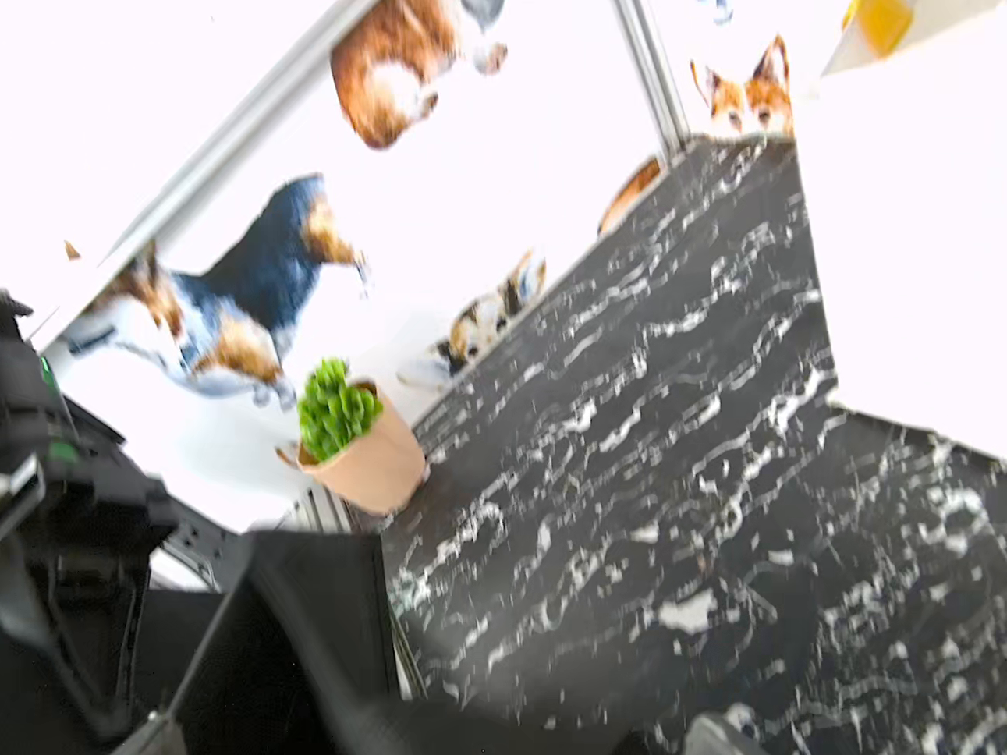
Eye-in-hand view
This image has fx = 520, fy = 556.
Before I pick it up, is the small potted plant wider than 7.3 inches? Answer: No.
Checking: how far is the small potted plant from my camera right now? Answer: 23.8 inches.
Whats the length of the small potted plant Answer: 7.0 inches.
